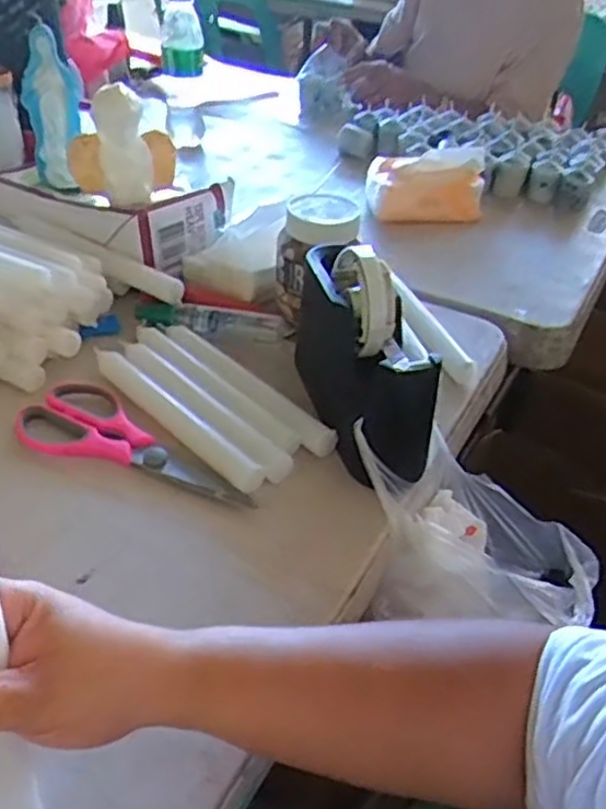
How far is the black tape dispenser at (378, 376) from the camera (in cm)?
56.0
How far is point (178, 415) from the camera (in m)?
0.575
